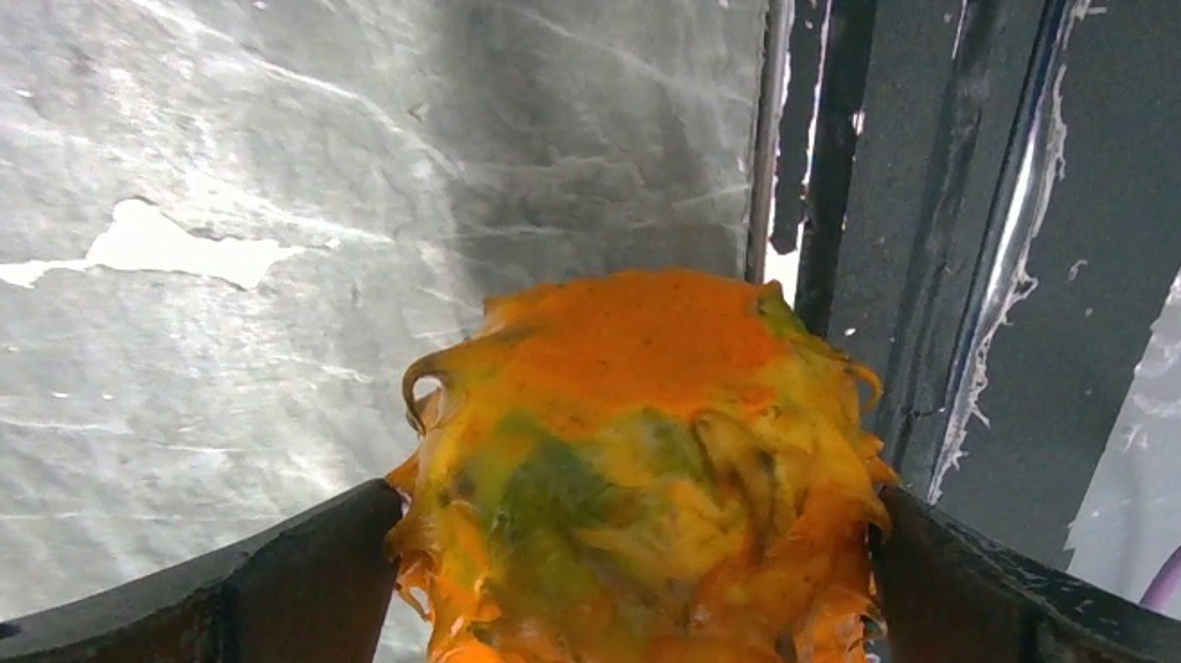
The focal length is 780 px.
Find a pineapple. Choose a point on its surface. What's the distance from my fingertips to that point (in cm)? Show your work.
Where the fingertips would meet: pixel (631, 496), depth ~ 14.9 cm
Pineapple: pixel (640, 527), depth ~ 10.7 cm
Ahead = object depth - fingertip depth = 10.7 - 14.9 = -4.2 cm
Right of the fingertips ~ 0.3 cm
Down from the fingertips ~ -0.1 cm
Total distance = sqrt(ahead**2 + right**2 + down**2) = sqrt((-4.2)**2 + 0.3**2 + (-0.1)**2) = 4.2 cm
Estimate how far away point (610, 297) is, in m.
0.14
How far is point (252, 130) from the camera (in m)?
0.15
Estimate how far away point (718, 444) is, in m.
0.11
